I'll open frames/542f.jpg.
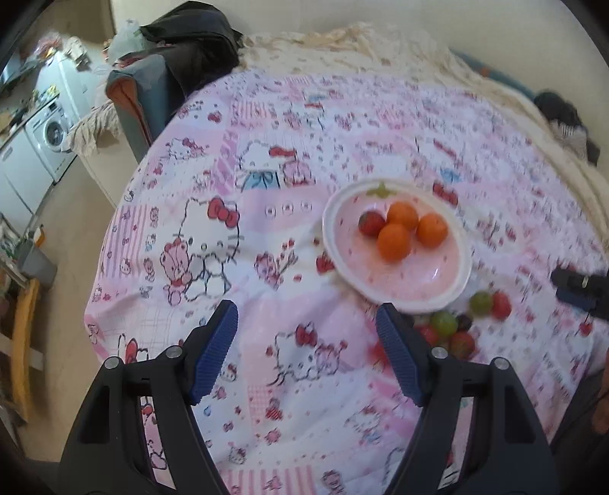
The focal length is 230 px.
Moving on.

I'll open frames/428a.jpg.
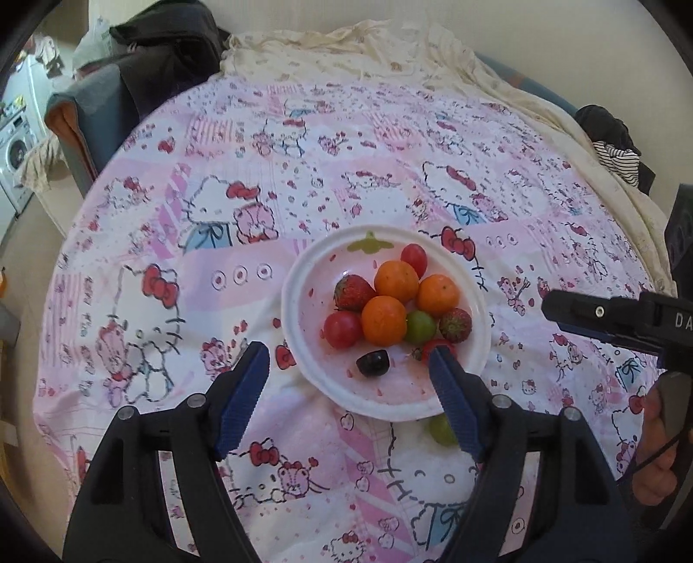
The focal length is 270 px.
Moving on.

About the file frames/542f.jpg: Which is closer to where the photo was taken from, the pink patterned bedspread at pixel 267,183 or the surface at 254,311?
the surface at 254,311
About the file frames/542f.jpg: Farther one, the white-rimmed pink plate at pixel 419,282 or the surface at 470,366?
the white-rimmed pink plate at pixel 419,282
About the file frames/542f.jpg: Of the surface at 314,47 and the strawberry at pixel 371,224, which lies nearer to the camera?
the strawberry at pixel 371,224
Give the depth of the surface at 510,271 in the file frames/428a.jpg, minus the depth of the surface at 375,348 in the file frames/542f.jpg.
83 mm
